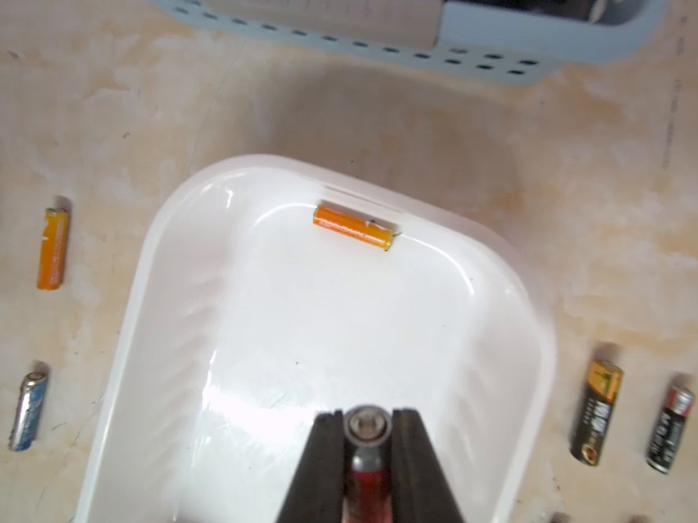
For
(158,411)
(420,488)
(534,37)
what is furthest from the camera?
(158,411)

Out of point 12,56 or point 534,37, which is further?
point 12,56

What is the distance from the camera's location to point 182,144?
21.1 cm

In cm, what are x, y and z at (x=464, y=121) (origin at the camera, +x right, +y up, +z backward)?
(6.2, 7.0, -19.3)

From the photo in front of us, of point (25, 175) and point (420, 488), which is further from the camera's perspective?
point (25, 175)

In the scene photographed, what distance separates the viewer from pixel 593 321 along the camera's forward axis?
0.201 meters

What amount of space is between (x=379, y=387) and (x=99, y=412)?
0.170m

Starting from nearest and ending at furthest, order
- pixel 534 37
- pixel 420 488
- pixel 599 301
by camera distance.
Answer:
pixel 420 488, pixel 534 37, pixel 599 301

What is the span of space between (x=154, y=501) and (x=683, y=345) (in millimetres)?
308

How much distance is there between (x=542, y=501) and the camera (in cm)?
21.8

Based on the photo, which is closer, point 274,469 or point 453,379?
point 453,379

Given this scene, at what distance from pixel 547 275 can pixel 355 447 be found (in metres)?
0.162

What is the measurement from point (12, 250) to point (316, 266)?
0.183m

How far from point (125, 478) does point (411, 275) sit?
18.0cm

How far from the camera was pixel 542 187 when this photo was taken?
19.4 cm

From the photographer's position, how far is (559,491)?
217 millimetres

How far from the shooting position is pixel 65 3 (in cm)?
20.7

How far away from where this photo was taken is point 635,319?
0.199 meters

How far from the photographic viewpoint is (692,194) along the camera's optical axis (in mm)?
186

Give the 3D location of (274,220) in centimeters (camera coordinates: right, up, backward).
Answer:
(-4.0, 2.2, -20.9)

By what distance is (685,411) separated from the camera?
0.635 ft

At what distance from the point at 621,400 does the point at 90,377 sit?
30.4cm

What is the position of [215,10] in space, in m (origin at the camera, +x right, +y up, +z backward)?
(-0.046, 0.082, -0.127)
